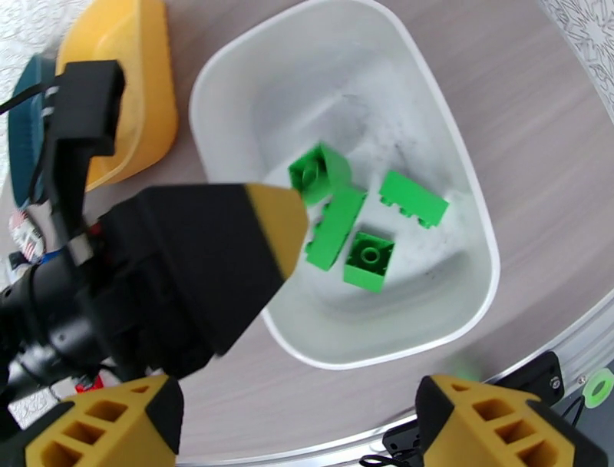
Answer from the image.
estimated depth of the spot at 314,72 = 246 millimetres
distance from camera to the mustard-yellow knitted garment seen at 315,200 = not in the image
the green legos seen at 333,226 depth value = 232 millimetres
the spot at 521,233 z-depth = 217 millimetres
